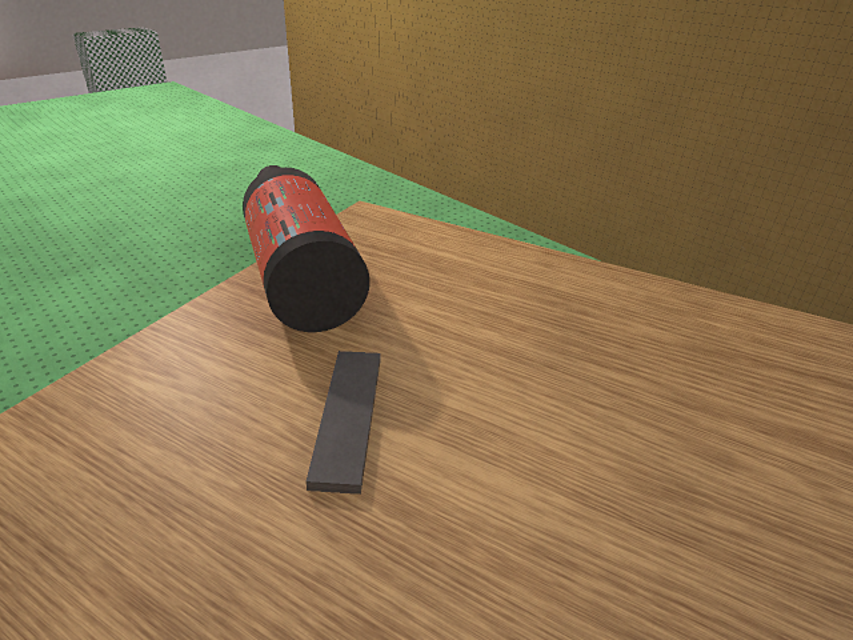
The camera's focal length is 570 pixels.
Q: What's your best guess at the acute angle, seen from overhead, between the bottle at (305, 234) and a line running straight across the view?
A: approx. 69 deg
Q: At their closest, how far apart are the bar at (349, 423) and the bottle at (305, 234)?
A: approx. 3.2 cm
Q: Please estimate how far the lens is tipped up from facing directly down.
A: approx. 56 deg
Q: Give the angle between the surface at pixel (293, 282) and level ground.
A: approx. 90 deg
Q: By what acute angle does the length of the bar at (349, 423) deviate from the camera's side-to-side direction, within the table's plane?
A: approx. 89 deg
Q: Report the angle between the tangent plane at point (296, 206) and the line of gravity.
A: approx. 88 deg
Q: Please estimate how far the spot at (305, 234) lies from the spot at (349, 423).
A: approx. 12.3 cm
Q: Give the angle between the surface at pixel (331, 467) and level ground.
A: approx. 0 deg
